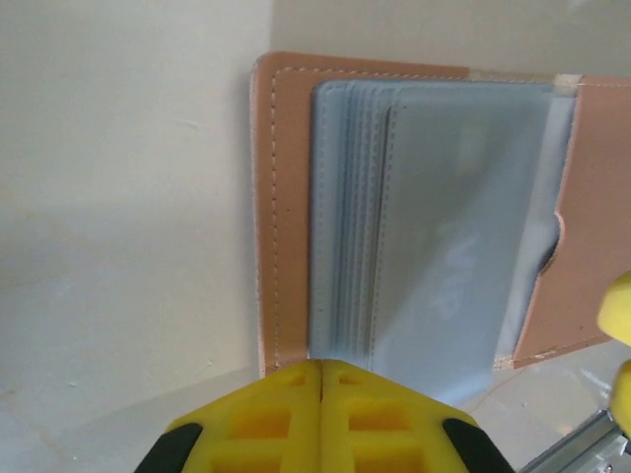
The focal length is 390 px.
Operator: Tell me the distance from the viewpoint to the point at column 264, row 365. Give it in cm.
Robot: 9.2 centimetres.
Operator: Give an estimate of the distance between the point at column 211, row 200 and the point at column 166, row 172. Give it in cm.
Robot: 1.0 centimetres.
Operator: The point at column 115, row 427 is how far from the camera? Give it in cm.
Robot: 8.2 centimetres.
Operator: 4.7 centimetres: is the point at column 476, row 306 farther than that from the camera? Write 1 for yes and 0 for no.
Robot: 1
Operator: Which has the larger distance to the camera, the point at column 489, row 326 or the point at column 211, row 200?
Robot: The point at column 489, row 326.
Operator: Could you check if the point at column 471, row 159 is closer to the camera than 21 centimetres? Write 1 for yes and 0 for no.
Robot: 1
